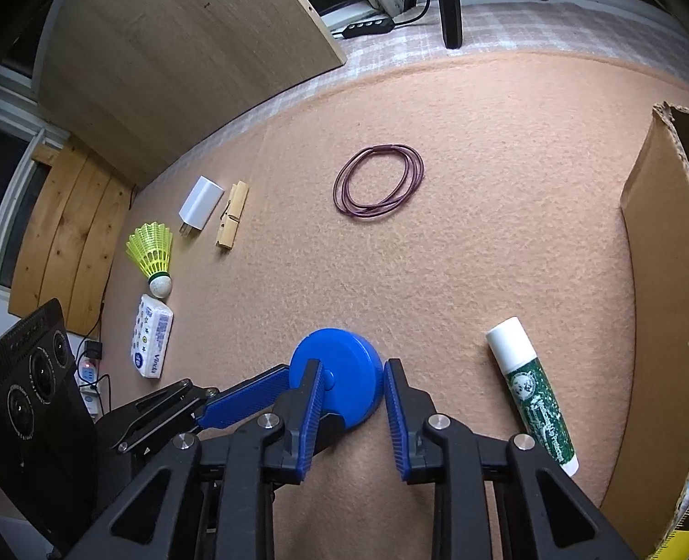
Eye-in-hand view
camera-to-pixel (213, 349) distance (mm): 200
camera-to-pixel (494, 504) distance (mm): 82
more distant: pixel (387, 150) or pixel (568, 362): pixel (387, 150)
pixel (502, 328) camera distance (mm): 93
